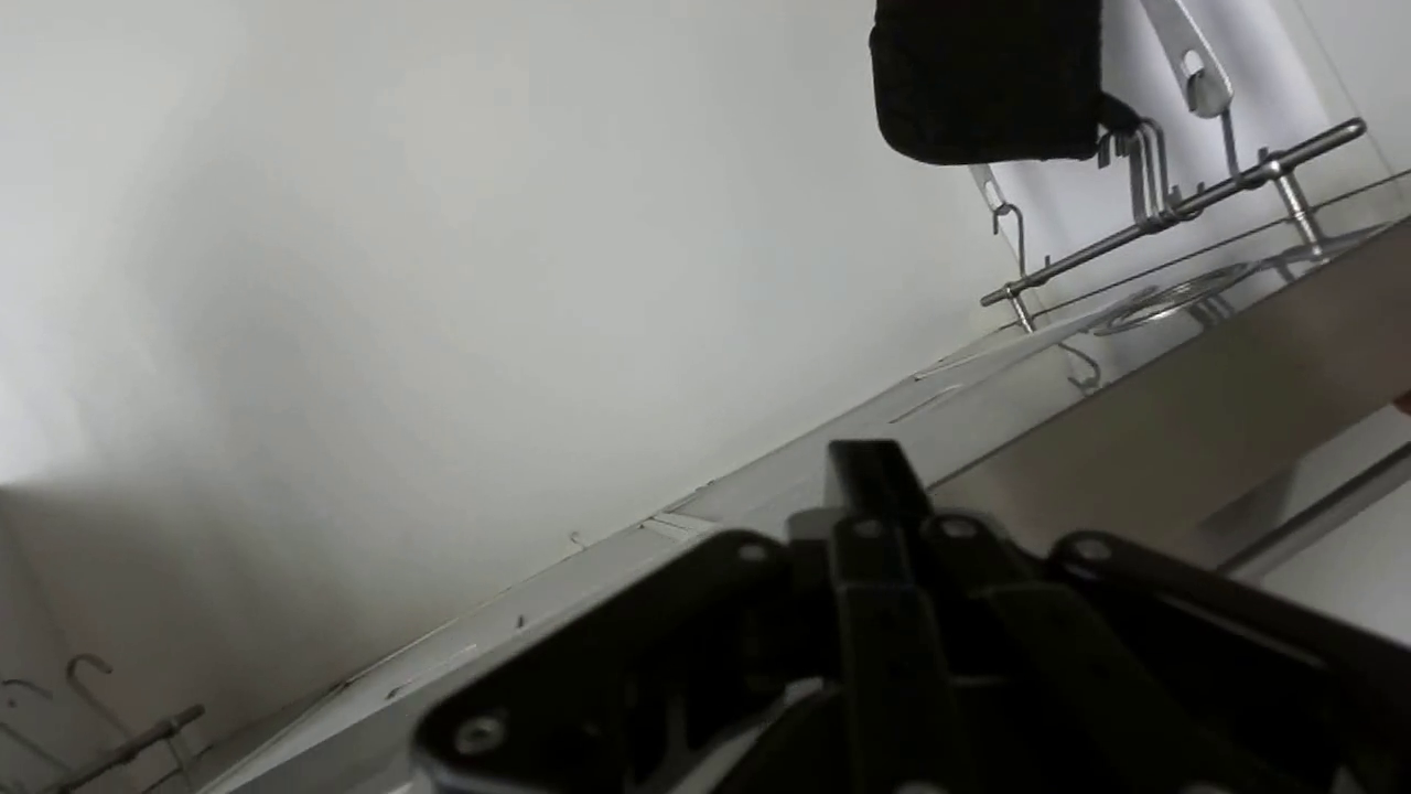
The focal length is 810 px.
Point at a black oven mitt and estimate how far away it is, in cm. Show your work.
Pixel: (987, 64)
Edges: (874, 82), (1100, 82)
Span in pixels = 1100 - 874 = 226 px
True span: about 13.9 cm
Depth = focal length * true span / span in pixels = 810 * 13.9 / 226 = 49.8 cm
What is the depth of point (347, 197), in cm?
64.9
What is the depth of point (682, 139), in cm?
69.1
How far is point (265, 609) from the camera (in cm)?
62.3
